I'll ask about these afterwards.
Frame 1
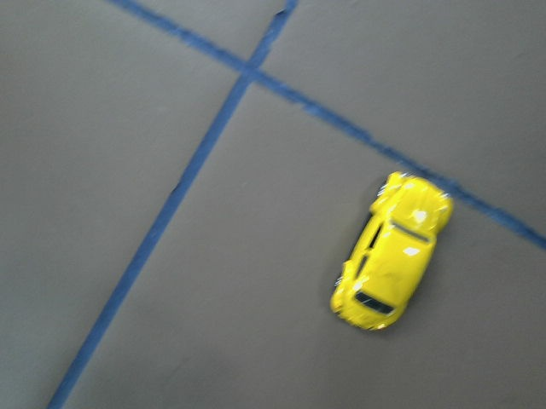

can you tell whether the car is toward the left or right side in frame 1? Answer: right
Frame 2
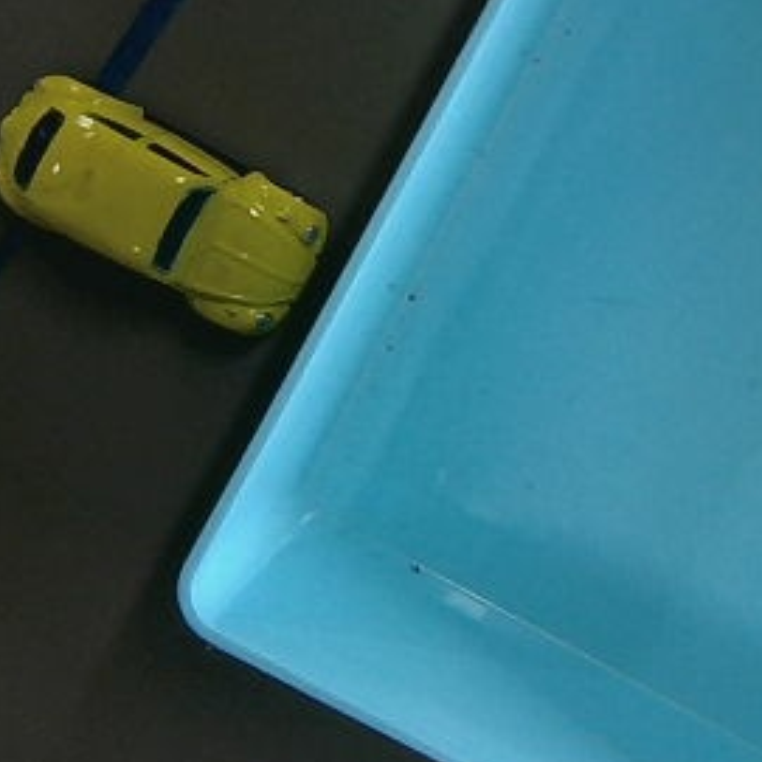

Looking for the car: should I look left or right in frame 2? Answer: left
